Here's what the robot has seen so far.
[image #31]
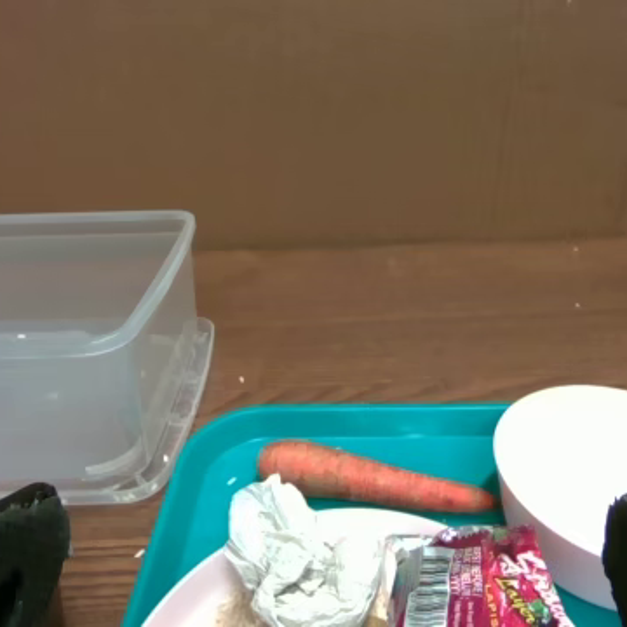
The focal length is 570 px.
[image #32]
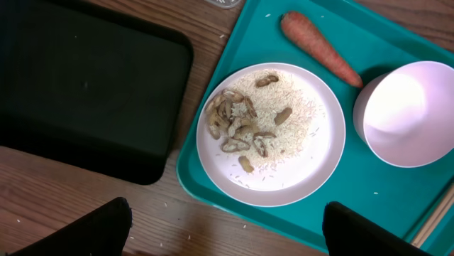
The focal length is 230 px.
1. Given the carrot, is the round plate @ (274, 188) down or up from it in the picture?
down
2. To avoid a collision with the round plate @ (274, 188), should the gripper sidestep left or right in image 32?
left
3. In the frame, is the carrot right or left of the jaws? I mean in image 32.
right
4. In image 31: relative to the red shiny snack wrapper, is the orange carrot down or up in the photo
up
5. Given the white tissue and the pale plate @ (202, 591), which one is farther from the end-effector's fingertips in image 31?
pale plate
